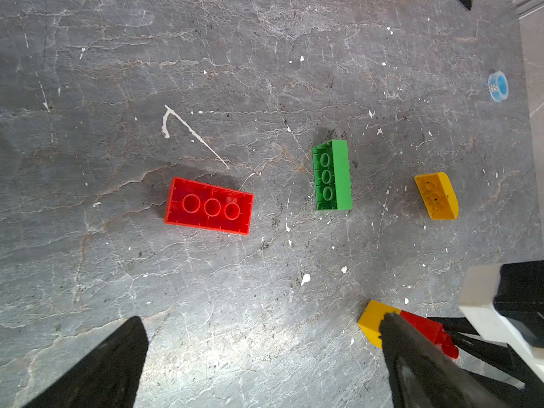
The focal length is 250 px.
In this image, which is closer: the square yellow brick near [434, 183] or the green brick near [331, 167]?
Should be the green brick.
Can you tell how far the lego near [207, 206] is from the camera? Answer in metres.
The lego near [207, 206] sits about 0.19 metres away.
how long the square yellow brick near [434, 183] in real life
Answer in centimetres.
Maybe 6 centimetres.
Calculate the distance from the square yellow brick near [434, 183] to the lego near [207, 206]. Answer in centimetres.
About 30 centimetres, straight-line.
